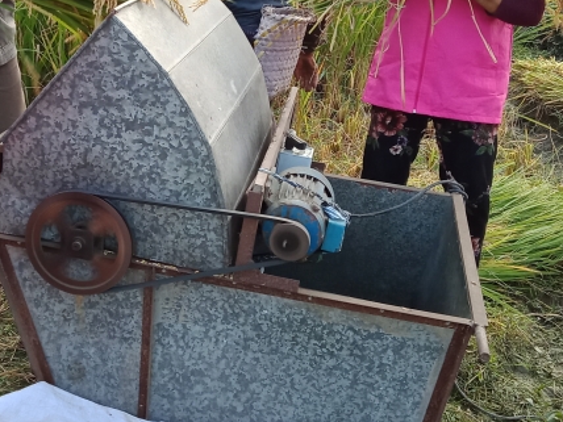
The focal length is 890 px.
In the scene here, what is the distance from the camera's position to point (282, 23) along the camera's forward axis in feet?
9.74

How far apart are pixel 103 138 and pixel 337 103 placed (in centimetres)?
278

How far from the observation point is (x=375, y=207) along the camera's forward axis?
2708 millimetres

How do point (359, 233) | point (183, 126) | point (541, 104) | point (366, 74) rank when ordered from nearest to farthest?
point (183, 126) < point (359, 233) < point (366, 74) < point (541, 104)

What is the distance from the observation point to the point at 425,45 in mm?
2772

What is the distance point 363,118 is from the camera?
14.5ft

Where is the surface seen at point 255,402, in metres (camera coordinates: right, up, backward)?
(-0.06, -0.45, -2.17)

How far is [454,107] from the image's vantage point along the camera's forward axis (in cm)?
278

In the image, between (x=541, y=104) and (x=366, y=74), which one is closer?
(x=366, y=74)

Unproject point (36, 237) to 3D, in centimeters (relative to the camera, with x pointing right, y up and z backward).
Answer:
(-55, -6, -196)

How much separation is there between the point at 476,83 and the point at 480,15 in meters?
0.21

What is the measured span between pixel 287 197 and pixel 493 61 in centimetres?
106

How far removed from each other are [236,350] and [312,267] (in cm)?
75

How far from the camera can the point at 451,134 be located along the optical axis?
113 inches

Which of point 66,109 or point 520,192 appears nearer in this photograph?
point 66,109

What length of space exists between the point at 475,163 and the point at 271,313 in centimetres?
110

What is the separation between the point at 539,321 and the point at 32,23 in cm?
230

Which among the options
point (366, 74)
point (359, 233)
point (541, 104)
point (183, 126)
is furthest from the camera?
point (541, 104)

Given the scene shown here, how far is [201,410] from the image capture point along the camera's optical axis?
2.20 m

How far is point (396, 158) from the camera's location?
2970 mm

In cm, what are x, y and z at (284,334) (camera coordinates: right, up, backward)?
(0, -28, -207)

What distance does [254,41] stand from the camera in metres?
3.36

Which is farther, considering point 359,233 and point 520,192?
point 520,192
